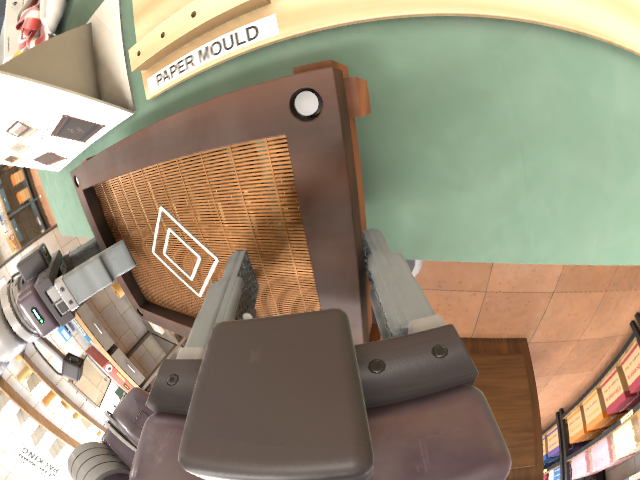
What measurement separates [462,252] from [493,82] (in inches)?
5.33

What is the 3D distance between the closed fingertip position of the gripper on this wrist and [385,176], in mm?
89

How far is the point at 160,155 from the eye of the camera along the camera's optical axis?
128 millimetres

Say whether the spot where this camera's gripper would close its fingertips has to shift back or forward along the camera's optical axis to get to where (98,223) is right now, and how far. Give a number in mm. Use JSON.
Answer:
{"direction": "forward", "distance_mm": 52}

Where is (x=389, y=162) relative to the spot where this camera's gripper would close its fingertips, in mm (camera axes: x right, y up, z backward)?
(59, 69, -27)

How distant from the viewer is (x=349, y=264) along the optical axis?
0.403 feet

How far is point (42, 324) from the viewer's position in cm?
13.7

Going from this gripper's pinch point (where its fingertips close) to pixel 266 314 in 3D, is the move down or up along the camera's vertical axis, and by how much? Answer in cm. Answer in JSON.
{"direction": "down", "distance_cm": 4.5}

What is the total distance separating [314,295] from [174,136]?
0.409 ft

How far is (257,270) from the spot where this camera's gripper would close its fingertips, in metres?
0.037

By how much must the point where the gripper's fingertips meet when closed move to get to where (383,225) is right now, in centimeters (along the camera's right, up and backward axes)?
(6.0, 2.4, -5.4)

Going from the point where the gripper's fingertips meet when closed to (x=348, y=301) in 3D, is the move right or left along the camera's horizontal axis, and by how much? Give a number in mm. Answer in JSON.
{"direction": "right", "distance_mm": 22}

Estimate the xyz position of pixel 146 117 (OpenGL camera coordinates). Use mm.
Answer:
(-199, 141, -235)

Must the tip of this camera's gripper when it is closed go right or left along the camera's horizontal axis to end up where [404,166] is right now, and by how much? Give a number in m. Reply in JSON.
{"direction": "right", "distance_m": 0.069}

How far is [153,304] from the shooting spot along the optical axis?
10.33 inches

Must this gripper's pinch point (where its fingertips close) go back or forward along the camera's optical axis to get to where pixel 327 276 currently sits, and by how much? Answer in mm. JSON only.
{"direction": "back", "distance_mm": 26}

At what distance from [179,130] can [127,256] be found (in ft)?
0.517

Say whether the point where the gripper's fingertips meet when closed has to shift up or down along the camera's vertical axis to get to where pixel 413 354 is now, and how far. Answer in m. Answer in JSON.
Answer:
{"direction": "down", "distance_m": 0.019}

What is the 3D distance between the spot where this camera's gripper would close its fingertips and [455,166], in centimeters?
12.3

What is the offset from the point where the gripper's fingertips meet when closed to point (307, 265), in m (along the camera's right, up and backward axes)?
(0.000, -0.003, 0.005)
